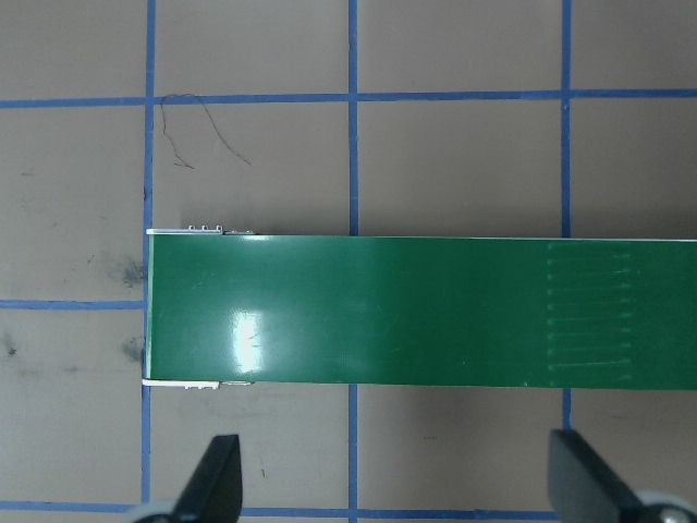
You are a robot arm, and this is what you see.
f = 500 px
Q1. So how far is the spot at pixel (45, 413) from the spot at pixel (60, 371)?
A: 0.053 m
B: 0.088 m
C: 0.239 m
D: 0.145 m
A1. A: 0.053 m

Q2. What's the spatial distance between the spot at pixel (402, 326) and the spot at pixel (342, 76)?
A: 0.191 m
B: 0.298 m
A2. B: 0.298 m

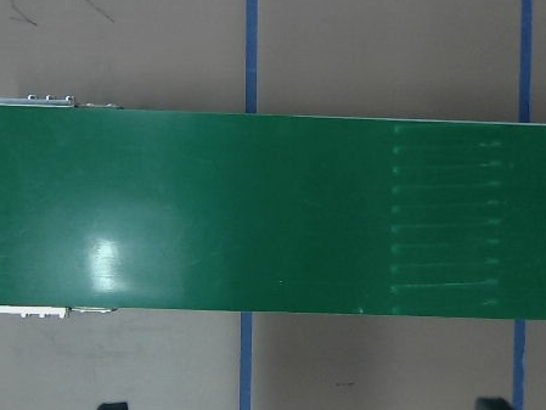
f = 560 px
Q3. So how far is the spot at pixel (33, 338) from the spot at pixel (328, 101)?
A: 0.737 m
B: 0.333 m
C: 0.495 m
D: 1.097 m
A3. B: 0.333 m

Q4. What's the spatial distance between the spot at pixel (487, 232) and the spot at pixel (410, 350)?
A: 0.077 m
B: 0.134 m
A4. B: 0.134 m

